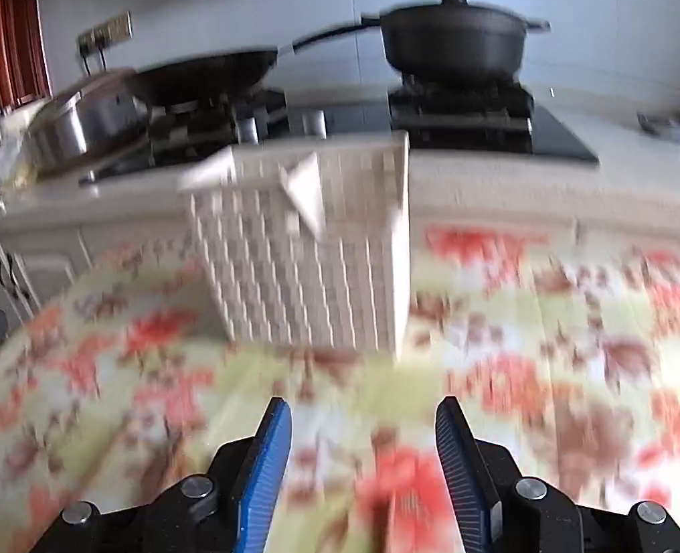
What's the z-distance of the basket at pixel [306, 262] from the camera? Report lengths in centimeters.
27.4 cm
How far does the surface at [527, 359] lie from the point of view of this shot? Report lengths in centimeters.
28.7 cm
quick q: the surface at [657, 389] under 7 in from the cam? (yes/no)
no
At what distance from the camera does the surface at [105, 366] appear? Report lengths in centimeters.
34.1 cm
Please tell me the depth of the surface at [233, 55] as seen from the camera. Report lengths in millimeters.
597 mm
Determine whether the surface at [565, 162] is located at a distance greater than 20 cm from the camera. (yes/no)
yes
